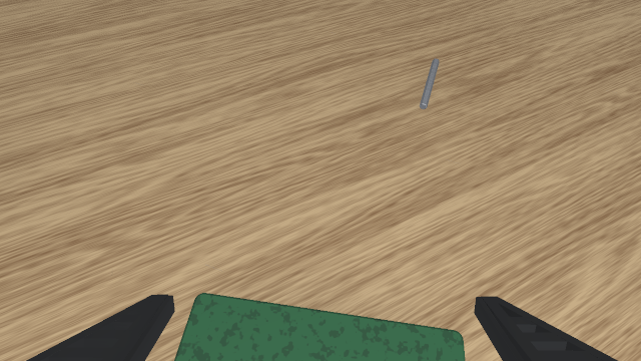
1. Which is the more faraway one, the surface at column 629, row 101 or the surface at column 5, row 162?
surface at column 629, row 101
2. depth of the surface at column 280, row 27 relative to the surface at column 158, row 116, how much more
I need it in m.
0.072
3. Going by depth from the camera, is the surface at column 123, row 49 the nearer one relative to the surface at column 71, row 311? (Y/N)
N
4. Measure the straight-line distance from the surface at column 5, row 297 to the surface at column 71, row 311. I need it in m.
0.034
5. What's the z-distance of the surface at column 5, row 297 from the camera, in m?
0.187
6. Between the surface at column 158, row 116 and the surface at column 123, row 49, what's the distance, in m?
0.087
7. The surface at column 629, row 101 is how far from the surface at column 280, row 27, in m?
0.285
